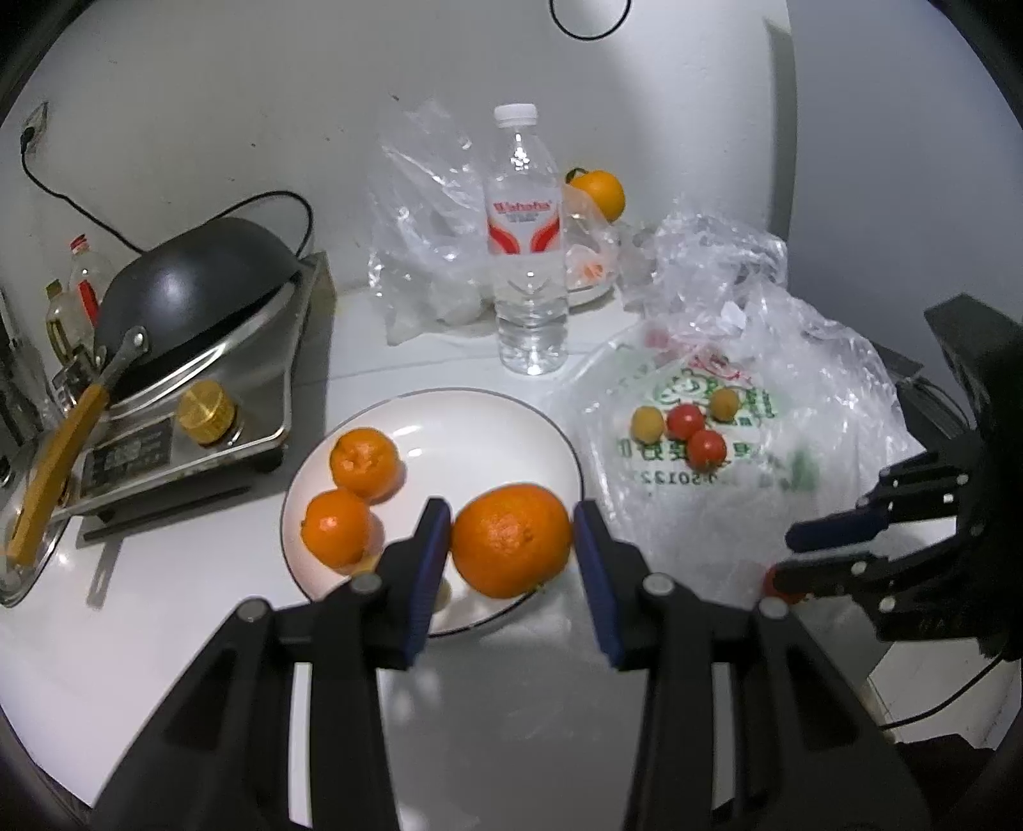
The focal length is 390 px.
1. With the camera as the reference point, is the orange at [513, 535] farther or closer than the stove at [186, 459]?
closer
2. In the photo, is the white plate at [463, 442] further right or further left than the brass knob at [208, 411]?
right
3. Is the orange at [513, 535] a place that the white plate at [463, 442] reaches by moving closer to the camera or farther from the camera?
closer
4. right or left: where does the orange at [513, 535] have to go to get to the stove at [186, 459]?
left
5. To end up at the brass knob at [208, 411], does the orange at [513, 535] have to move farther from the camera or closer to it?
farther
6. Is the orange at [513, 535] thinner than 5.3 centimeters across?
yes
